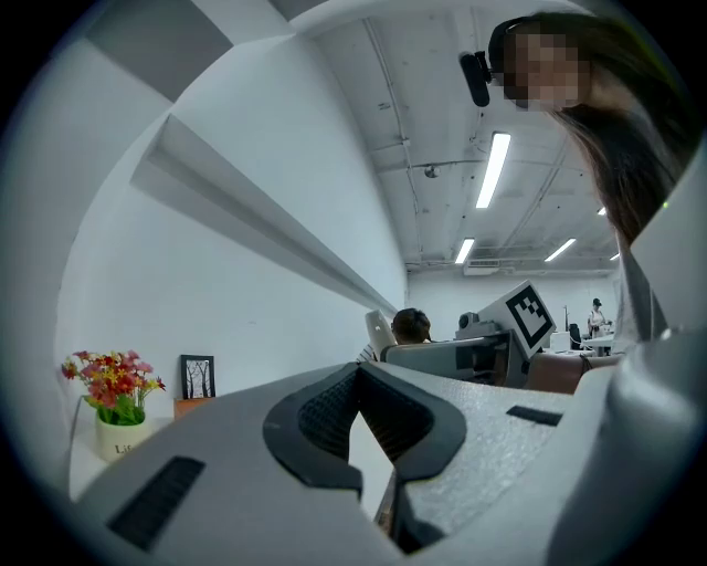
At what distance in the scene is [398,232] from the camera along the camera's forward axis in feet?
11.265

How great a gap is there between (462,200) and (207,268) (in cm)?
349.1

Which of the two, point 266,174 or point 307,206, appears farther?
point 307,206

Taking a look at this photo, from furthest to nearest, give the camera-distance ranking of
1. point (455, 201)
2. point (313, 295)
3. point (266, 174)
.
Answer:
point (455, 201)
point (313, 295)
point (266, 174)

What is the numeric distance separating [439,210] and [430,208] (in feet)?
0.639

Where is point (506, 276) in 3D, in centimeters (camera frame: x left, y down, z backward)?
(-458.0, -15.3, -400.0)

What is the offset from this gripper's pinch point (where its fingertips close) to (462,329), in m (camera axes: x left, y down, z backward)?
(-0.128, 0.007, -0.075)

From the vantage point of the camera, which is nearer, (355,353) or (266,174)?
(266,174)

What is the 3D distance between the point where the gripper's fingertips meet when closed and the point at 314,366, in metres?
1.036

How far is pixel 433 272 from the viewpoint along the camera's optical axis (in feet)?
15.668

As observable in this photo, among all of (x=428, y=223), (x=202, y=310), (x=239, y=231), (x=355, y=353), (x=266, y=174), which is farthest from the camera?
(x=428, y=223)

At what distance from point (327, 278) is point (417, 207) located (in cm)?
230.1

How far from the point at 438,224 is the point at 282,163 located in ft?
11.248

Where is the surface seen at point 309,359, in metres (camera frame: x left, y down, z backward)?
(0.271, 0.477, -0.948)

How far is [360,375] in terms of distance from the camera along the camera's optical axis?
9.5 centimetres

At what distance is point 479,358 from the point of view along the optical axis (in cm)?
12.1

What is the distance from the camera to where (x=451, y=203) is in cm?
263.4

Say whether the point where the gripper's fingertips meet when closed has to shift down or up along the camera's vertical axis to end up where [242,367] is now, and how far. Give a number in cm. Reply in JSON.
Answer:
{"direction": "down", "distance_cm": 28.7}

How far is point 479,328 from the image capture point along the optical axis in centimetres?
15.4

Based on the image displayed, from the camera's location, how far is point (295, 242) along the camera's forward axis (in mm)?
877

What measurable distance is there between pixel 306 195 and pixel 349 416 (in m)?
0.839

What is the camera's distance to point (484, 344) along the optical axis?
0.403 ft

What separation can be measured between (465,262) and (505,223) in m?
1.572

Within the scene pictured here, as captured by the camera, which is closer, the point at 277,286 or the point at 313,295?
the point at 277,286

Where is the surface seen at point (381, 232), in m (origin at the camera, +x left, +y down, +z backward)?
(-0.361, -0.652, -2.135)

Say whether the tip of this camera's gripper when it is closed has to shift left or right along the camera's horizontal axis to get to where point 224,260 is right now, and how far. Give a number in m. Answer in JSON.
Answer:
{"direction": "left", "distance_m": 0.484}

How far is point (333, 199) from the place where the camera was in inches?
38.09
